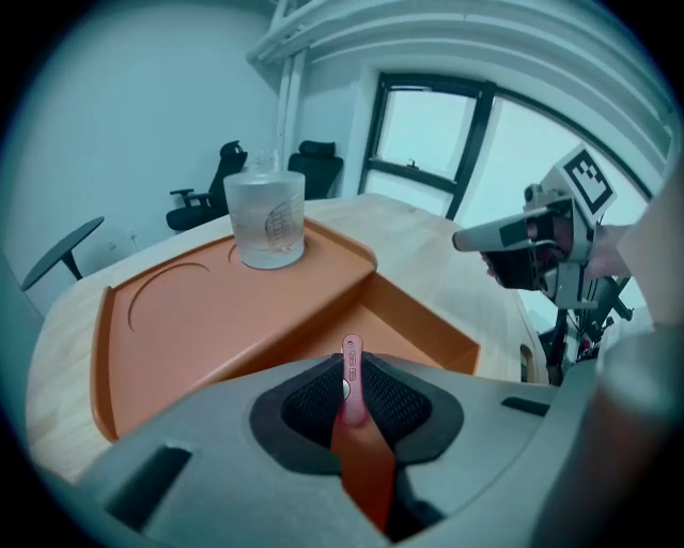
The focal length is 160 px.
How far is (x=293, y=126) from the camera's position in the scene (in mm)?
1188

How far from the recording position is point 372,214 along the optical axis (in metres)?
0.531

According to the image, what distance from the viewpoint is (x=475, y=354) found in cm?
11.2

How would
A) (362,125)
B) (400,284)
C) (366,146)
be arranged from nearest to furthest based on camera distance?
(400,284)
(362,125)
(366,146)

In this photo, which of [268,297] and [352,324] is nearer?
[268,297]

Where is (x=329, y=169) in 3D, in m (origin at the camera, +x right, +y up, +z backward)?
(-0.143, 0.884, -1.229)

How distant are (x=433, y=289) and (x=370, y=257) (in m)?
0.170

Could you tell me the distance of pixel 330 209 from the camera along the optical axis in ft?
1.681

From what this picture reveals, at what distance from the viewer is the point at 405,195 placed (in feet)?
4.487

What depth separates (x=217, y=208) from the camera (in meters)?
1.213

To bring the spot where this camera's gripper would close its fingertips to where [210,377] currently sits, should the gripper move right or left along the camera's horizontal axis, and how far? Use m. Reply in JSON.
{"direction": "left", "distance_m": 0.079}

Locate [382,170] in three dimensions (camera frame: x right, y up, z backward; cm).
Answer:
(33.8, 98.4, -137.2)

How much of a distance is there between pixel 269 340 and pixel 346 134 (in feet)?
5.240

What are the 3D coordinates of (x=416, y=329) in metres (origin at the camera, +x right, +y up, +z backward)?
(0.072, -0.057, -0.155)

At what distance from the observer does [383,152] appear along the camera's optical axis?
1.322 meters

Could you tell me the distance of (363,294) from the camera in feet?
0.617

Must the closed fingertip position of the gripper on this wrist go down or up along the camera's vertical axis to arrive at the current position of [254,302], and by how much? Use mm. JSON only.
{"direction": "up", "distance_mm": 33}

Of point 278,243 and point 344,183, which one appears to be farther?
point 344,183

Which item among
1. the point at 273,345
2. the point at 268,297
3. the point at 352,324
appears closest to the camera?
the point at 273,345

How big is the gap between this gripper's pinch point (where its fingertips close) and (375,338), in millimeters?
64

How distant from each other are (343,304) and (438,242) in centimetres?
42.2

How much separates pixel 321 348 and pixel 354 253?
103mm

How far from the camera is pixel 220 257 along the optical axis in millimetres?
134

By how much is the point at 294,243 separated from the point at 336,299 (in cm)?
5.9

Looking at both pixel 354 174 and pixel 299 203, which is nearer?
pixel 299 203

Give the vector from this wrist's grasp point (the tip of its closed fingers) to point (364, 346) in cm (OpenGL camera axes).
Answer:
(1.1, -2.1, -4.8)

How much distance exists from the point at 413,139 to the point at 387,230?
1.318 meters
